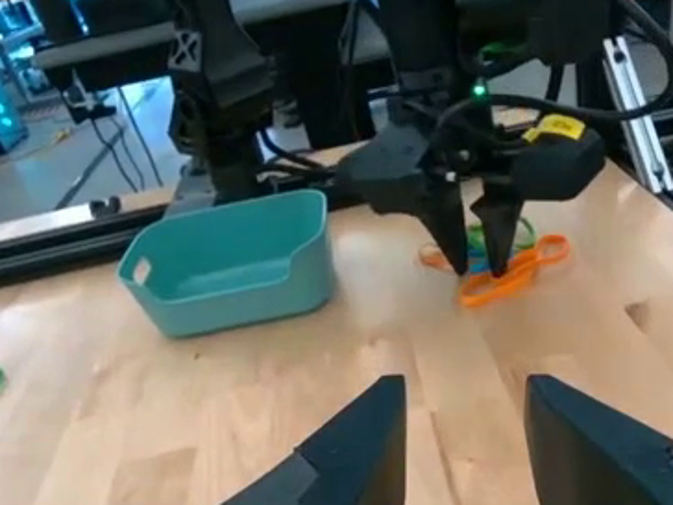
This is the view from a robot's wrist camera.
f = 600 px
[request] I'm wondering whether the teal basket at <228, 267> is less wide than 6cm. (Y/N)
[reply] N
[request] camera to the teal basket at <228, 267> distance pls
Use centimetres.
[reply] Looks like 50.9cm.
